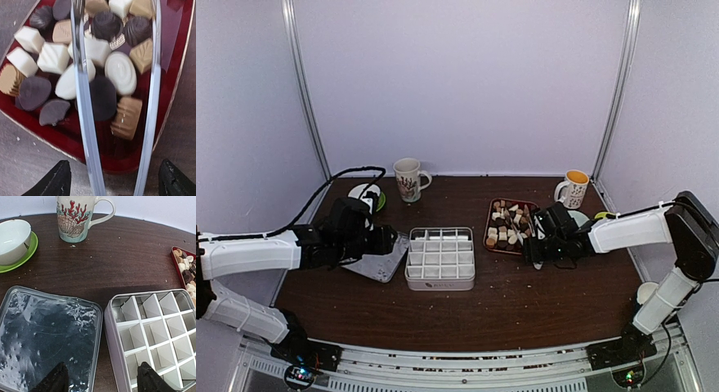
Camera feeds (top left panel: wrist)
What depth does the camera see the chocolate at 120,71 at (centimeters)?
12.1 cm
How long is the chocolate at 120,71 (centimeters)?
3.5 cm
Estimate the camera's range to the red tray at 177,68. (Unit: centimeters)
11.6 cm
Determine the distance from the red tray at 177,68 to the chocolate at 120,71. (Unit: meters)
0.047 m
